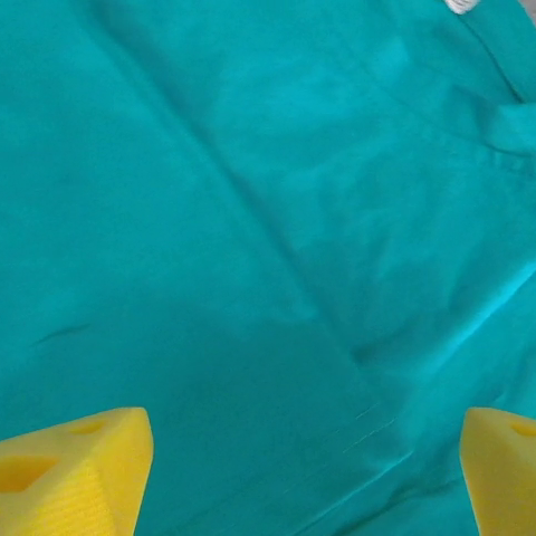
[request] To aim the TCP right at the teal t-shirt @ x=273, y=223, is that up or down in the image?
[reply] Up
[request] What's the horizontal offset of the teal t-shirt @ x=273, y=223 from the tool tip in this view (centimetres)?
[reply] Left by 1.0 cm
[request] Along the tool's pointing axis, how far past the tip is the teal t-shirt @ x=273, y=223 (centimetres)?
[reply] Approx. 6.5 cm
